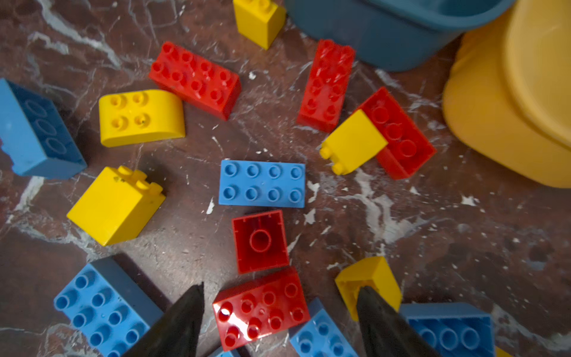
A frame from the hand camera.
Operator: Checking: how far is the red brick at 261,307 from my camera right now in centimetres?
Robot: 14.4 centimetres
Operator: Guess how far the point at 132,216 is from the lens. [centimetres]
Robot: 13.8 centimetres
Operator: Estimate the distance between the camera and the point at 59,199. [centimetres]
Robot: 16.2 centimetres
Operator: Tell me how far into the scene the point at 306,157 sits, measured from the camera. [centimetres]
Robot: 17.5 centimetres
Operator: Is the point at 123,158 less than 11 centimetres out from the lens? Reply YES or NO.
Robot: NO
